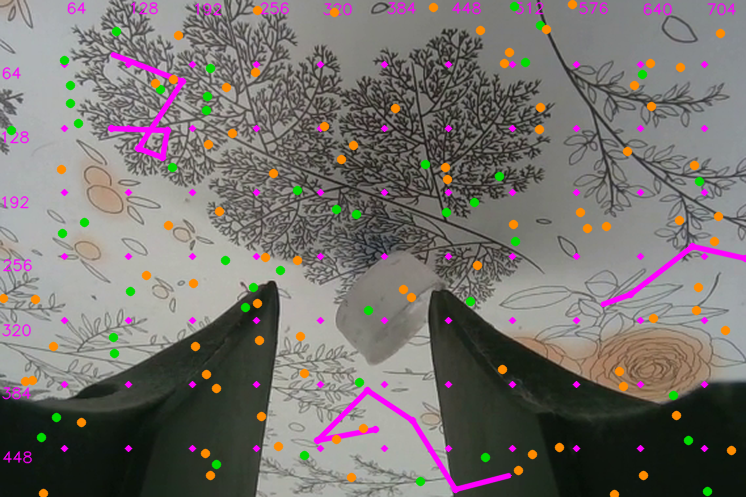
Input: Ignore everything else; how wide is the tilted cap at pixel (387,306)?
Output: 3.1 centimetres
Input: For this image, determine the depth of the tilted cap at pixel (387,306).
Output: 13.8 centimetres
